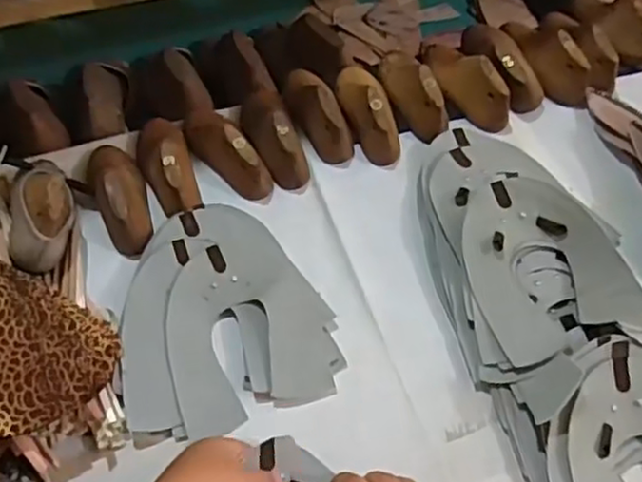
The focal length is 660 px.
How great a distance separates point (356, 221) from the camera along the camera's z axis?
0.654 m

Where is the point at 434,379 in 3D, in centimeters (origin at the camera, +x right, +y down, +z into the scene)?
(9.5, 11.7, 55.6)

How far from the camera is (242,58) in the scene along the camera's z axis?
80.7 cm

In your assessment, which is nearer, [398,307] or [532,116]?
[398,307]

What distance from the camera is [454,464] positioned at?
51.3 cm

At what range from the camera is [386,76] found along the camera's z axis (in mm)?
742

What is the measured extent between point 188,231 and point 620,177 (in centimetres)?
43.6

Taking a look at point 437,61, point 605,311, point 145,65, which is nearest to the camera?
point 605,311

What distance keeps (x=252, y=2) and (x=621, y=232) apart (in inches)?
31.26

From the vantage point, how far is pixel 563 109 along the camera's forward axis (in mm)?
738

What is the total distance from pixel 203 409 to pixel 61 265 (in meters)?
0.191

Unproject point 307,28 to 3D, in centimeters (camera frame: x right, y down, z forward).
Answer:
(-1.8, -28.0, 87.6)

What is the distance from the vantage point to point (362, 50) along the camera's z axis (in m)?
1.006

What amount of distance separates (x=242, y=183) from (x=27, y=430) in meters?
0.302

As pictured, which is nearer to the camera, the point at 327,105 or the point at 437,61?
the point at 327,105

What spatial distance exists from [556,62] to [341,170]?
0.270 metres

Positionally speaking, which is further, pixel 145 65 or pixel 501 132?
pixel 145 65

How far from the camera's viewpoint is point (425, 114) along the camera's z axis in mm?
697

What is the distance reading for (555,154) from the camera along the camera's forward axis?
2.332 feet

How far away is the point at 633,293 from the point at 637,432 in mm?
114

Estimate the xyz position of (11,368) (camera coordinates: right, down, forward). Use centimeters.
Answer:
(-22.8, 9.4, 48.6)

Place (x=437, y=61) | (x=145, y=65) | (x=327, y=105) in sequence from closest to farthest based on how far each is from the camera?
1. (x=327, y=105)
2. (x=437, y=61)
3. (x=145, y=65)

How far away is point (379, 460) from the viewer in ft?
1.692
